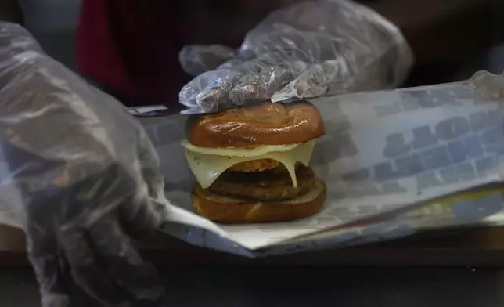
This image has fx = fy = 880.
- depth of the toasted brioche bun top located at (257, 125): 0.66 m
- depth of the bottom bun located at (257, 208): 0.66 m
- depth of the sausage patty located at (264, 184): 0.67 m
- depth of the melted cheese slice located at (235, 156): 0.66 m
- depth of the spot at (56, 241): 0.57 m
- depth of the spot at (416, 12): 0.79 m
